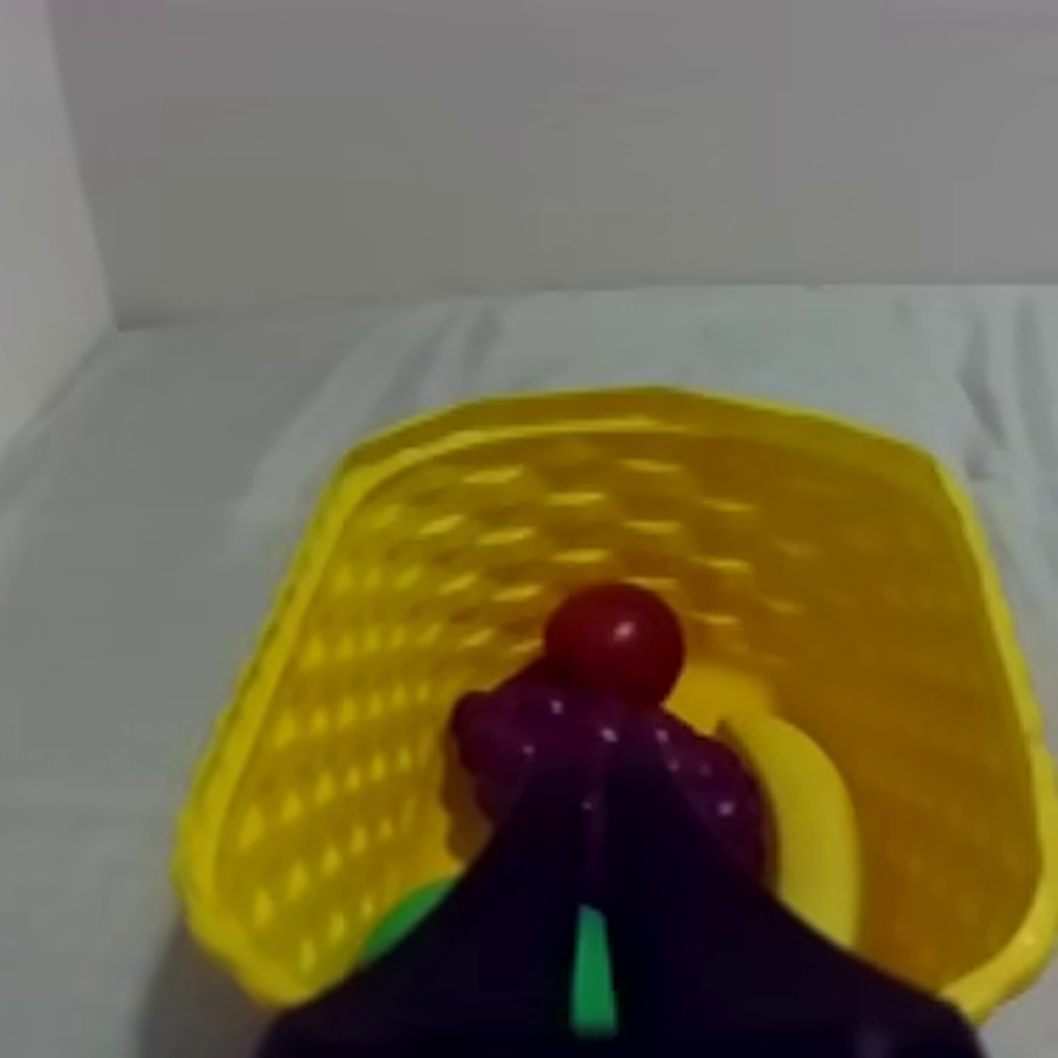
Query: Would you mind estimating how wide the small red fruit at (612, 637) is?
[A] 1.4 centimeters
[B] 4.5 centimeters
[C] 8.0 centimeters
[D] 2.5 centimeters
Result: [B]
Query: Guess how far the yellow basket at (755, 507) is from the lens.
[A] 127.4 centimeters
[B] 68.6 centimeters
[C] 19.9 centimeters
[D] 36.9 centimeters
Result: [D]
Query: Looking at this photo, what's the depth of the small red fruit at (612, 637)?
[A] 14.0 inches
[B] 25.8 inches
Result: [A]
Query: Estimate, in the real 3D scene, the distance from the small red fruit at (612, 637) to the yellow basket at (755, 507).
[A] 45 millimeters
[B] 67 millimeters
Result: [B]
